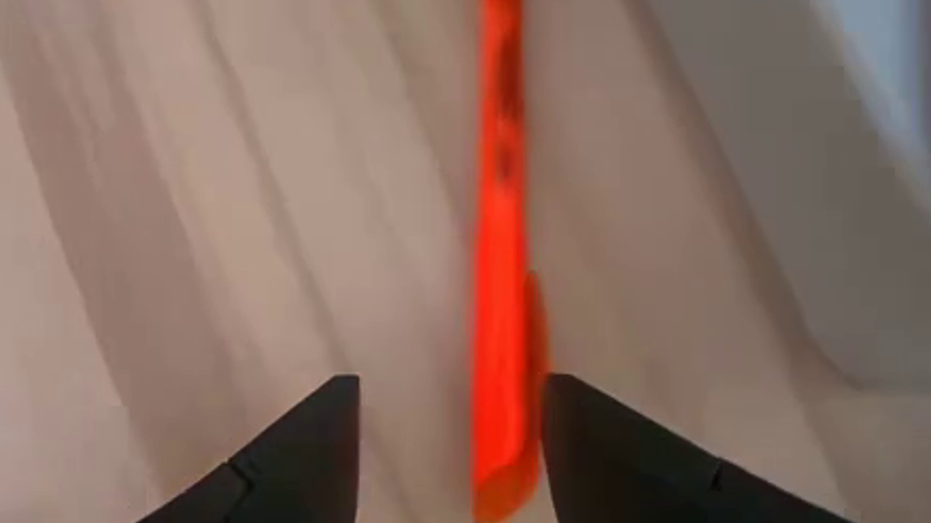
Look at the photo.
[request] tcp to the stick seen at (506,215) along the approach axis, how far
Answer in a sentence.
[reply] In the gripper's forward direction, the gap from the tips to the stick seen at (506,215) measures 2.1 in.
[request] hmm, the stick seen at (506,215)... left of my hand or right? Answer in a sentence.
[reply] Horizontally, the stick seen at (506,215) is offset from the gripper to the right.
